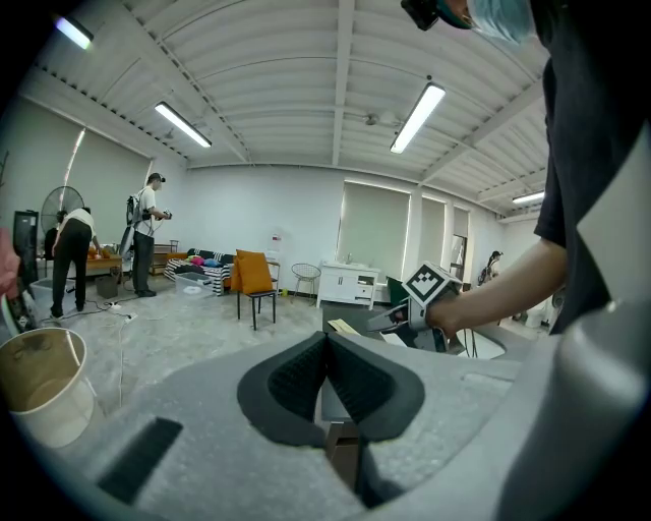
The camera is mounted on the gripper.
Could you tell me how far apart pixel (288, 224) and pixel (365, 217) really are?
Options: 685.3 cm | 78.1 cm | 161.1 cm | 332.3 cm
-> 161.1 cm
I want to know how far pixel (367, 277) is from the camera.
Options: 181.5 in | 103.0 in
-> 103.0 in
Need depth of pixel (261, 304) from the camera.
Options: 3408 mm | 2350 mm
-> 2350 mm
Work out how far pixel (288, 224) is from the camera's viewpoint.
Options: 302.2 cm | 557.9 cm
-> 302.2 cm
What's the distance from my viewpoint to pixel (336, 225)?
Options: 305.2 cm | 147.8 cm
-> 305.2 cm
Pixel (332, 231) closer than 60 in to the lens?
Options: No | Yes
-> No
